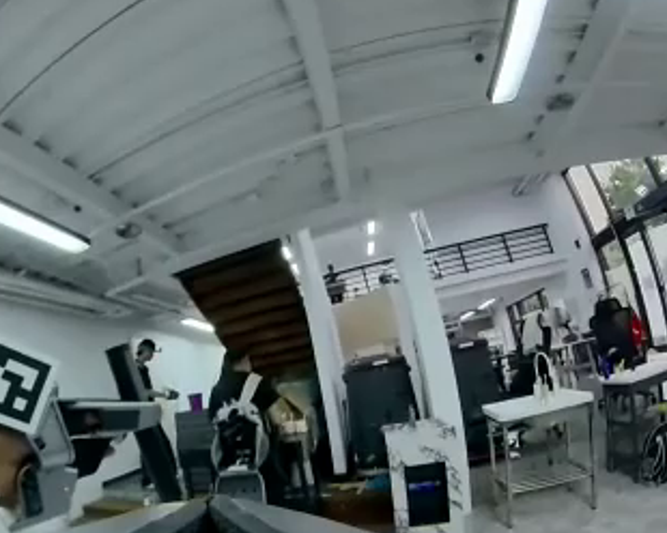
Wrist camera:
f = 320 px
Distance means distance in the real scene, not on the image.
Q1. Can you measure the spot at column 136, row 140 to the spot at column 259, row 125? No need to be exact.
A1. 3 ft

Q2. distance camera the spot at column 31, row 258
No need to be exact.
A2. 8 ft

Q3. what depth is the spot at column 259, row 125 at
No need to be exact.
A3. 7 ft

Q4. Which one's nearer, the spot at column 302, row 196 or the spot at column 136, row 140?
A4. the spot at column 136, row 140

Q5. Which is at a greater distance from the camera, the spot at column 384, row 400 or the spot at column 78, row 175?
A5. the spot at column 384, row 400

